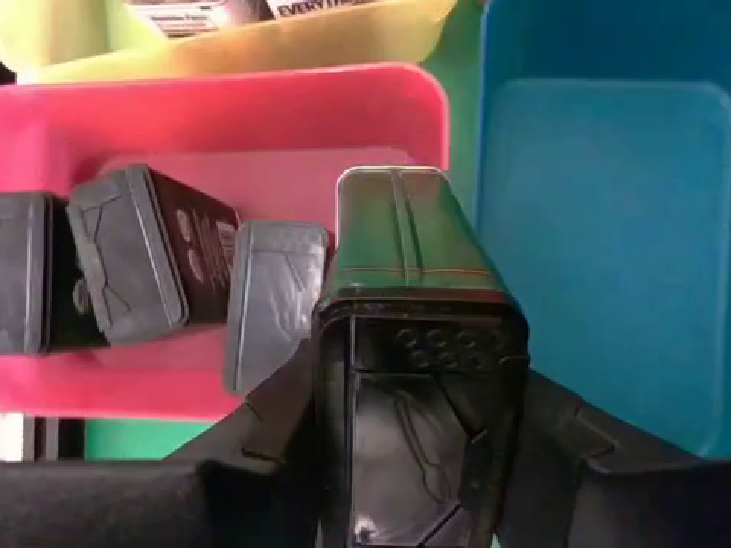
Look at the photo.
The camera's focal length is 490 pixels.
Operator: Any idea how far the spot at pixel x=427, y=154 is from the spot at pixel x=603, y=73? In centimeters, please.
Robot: Estimated: 10.0 centimeters.
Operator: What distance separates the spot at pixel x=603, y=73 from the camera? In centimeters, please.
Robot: Roughly 22.9 centimeters from the viewpoint.
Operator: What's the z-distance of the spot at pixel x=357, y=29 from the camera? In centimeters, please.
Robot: 18.9 centimeters from the camera.
